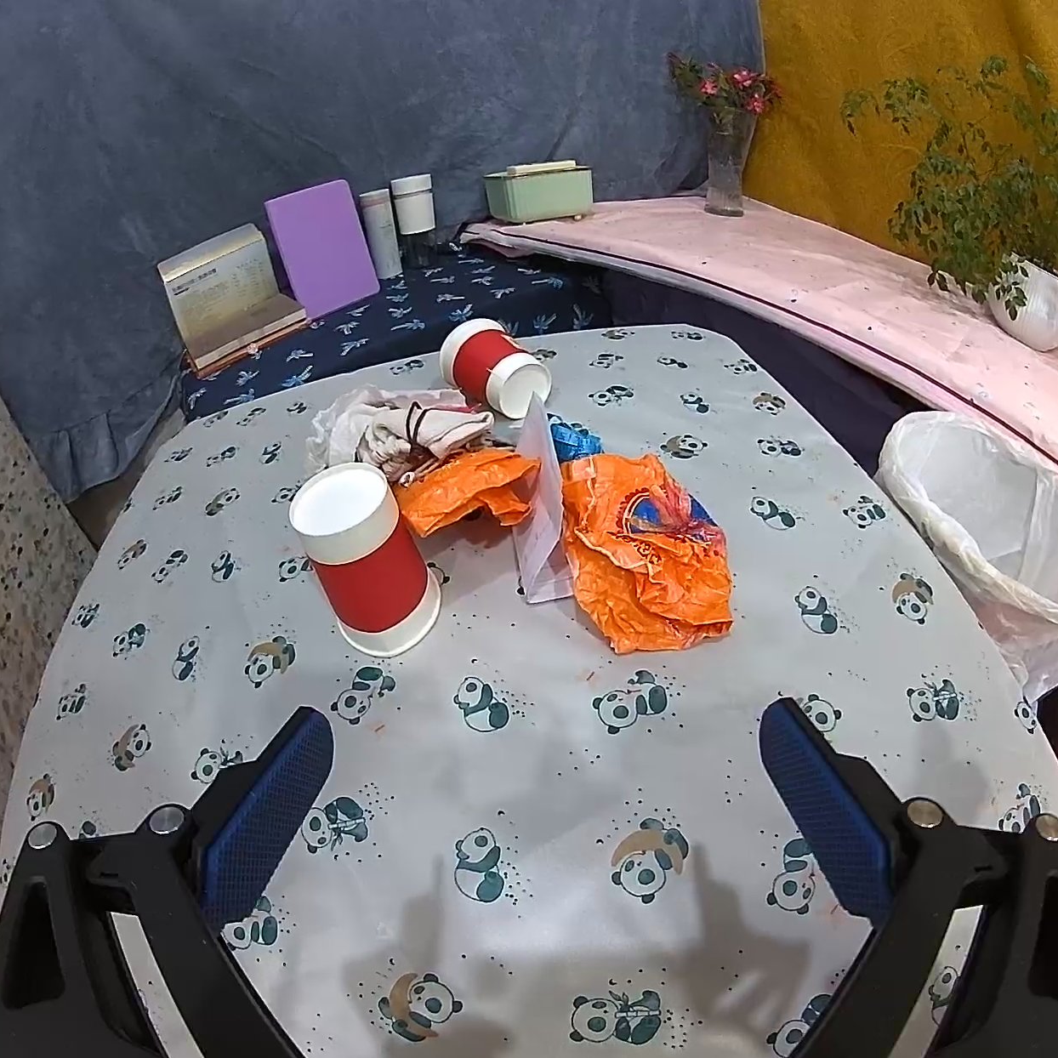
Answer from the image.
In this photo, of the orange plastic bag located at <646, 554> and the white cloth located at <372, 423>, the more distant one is the white cloth.
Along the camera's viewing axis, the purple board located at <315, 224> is 28.1 inches out.
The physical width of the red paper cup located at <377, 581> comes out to 2.0 inches.
